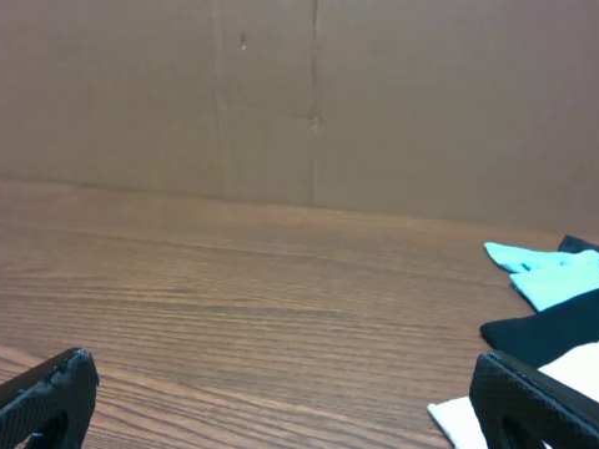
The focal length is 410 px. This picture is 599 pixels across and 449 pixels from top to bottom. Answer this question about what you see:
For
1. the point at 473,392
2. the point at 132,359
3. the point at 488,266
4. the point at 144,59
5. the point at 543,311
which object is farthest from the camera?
the point at 144,59

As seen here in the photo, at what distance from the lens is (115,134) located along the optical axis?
25.83 inches

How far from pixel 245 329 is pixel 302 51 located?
0.38 m

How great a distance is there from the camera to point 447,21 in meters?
0.50

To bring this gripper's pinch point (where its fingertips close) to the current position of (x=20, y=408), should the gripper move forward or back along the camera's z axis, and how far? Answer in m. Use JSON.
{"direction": "back", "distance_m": 0.028}

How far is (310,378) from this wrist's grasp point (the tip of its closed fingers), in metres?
0.25

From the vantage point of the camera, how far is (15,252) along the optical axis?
1.641 feet

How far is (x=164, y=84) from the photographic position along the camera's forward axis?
603 millimetres

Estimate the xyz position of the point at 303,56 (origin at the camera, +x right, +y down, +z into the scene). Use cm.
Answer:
(0.5, -22.8, 54.9)

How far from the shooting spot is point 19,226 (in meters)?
0.57

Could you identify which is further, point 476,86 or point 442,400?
point 476,86

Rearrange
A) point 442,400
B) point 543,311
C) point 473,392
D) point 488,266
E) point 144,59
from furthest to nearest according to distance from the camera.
1. point 144,59
2. point 488,266
3. point 543,311
4. point 442,400
5. point 473,392

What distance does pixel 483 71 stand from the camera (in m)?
0.52

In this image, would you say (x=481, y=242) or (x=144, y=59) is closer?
(x=481, y=242)

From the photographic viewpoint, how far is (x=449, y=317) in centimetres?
40.5

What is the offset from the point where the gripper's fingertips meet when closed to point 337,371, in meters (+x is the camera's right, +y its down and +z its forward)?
(0.035, 0.088, 0.244)

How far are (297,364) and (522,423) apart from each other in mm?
280

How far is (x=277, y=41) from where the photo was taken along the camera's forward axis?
54.6 cm

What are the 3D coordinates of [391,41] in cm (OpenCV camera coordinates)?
(11.7, -23.4, 52.1)

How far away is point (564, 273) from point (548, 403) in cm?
44.2

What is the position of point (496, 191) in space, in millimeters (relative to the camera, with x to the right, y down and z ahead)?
(276, -47, 580)

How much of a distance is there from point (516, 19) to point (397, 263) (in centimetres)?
32.2

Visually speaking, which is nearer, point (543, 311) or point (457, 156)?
point (543, 311)

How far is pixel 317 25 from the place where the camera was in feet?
1.73

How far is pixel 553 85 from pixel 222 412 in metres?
0.53

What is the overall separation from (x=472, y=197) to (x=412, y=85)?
0.601 feet

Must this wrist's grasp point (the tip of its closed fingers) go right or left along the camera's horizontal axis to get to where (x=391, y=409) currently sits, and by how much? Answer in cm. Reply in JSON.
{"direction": "right", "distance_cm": 7.3}
